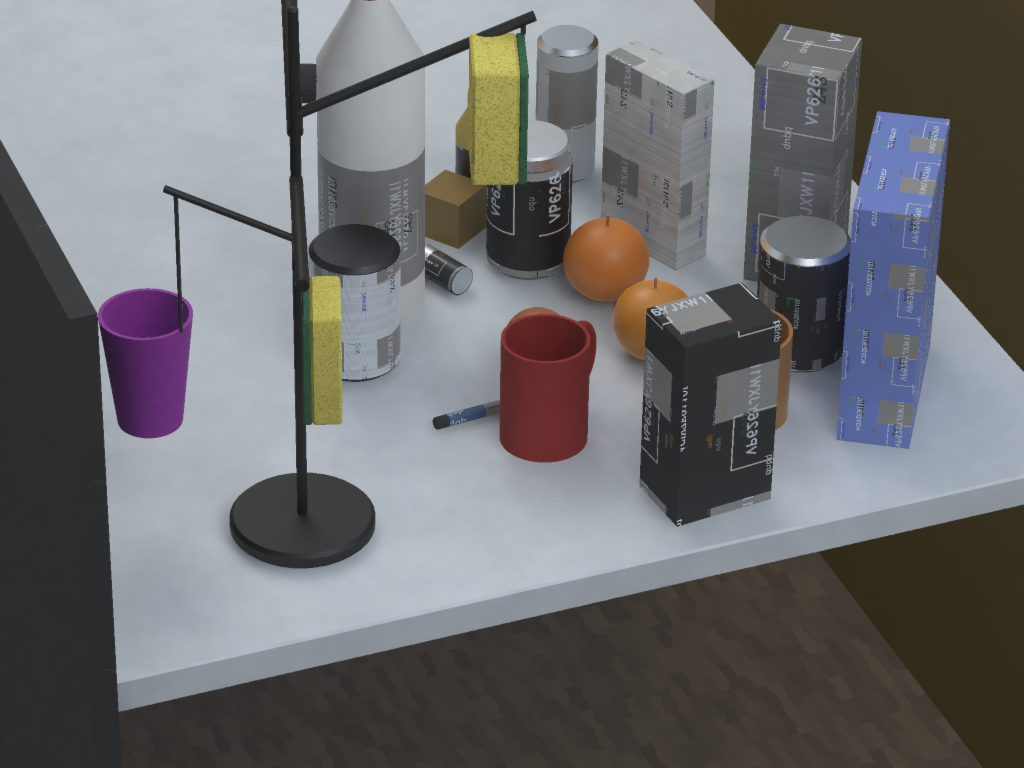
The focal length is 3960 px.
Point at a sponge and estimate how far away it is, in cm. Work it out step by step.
Location: (498, 109)
Edges: (497, 184), (499, 36)
Size in the image = sqrt((499 - 497)^2 + (184 - 36)^2) = 148 px
Real size: about 10.5 cm
Depth = focal length * real size / size in the image = 3960 * 10.5 / 148 = 280.9 cm
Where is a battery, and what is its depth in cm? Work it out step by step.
Location: (446, 271)
Edges: (425, 259), (469, 285)
Size in the image = sqrt((469 - 425)^2 + (285 - 259)^2) = 51 px
Real size: about 4.3 cm
Depth = focal length * real size / size in the image = 3960 * 4.3 / 51 = 333.9 cm
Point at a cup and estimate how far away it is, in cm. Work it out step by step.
Location: (147, 359)
Edges: (145, 288), (145, 437)
Size in the image = 437 - 288 = 149 px
Real size: about 11.2 cm
Depth = focal length * real size / size in the image = 3960 * 11.2 / 149 = 297.7 cm
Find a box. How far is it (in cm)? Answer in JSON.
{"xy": [801, 132], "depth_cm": 325.4}
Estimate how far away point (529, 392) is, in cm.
309.0
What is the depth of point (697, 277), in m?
3.353
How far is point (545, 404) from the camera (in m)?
3.094
